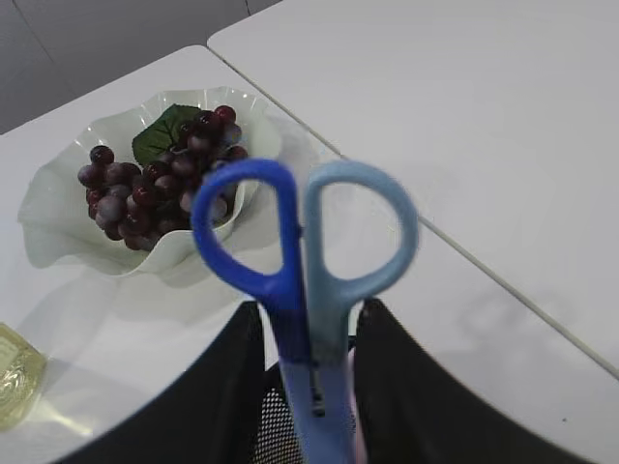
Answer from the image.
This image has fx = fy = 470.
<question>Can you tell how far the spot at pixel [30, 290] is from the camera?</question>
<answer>39.8cm.</answer>
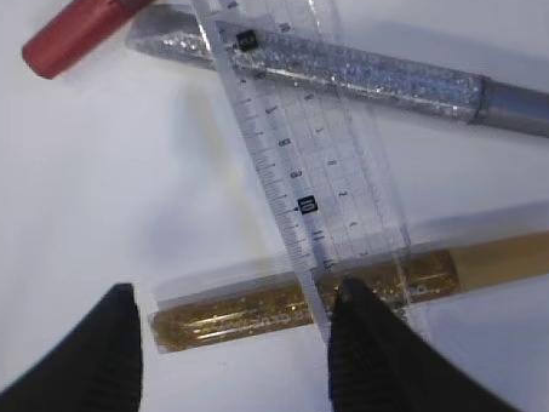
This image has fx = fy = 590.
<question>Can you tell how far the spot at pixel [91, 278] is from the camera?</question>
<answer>20.1cm.</answer>
